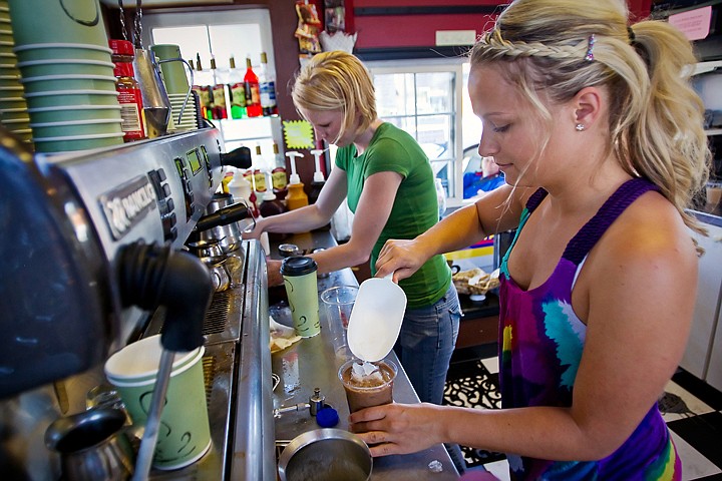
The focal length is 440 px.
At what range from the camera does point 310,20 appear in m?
2.83

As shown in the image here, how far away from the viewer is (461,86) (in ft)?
11.1

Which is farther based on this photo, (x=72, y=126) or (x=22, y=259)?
(x=72, y=126)

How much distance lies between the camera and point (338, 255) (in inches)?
61.9

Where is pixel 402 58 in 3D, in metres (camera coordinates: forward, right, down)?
(3.14, 0.30, -1.30)

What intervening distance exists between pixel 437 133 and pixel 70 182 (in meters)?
3.44

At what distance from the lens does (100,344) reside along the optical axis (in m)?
0.34

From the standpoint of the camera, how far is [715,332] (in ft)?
7.68

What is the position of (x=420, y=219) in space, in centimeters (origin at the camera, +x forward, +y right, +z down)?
(163, 22, -8)

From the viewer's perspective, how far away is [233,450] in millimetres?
609

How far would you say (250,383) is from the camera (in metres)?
0.77

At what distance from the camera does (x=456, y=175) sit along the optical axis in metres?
3.58

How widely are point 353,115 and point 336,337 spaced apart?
776mm

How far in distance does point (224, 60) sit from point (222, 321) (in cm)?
244

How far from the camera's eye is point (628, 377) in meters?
0.65

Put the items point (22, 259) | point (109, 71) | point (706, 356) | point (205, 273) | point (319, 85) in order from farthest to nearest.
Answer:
point (706, 356), point (319, 85), point (109, 71), point (205, 273), point (22, 259)

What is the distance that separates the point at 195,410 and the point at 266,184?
235 cm

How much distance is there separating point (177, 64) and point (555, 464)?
1.50 metres

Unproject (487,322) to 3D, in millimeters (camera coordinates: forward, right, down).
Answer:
(3025, 874, 563)

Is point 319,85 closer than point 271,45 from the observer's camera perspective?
Yes

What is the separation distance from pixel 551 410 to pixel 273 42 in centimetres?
279

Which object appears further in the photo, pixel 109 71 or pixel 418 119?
pixel 418 119

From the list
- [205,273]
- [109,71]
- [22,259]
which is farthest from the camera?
[109,71]
